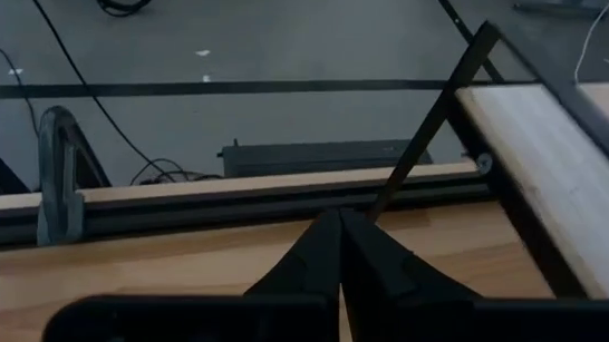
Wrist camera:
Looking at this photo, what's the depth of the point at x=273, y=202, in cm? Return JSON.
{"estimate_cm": 26.3}
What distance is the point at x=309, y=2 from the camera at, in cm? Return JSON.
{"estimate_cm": 203.6}
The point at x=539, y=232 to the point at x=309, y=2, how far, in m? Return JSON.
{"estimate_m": 2.152}
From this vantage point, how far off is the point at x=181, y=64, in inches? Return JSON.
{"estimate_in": 63.3}
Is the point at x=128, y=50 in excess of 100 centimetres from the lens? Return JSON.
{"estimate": true}
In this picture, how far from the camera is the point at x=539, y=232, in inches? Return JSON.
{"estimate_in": 4.7}
